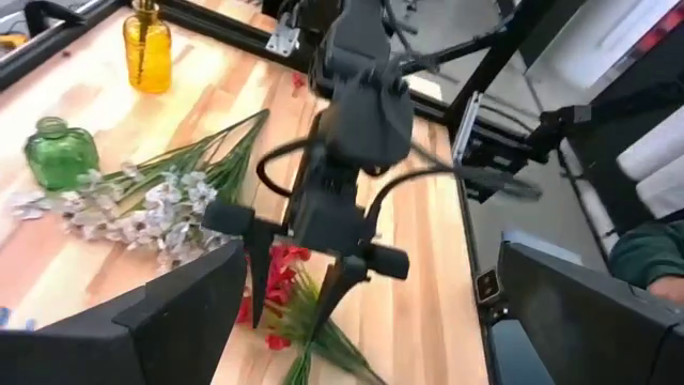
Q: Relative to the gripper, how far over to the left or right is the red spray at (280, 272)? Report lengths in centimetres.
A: left 8.8
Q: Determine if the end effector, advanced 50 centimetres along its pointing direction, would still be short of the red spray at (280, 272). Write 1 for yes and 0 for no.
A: 0
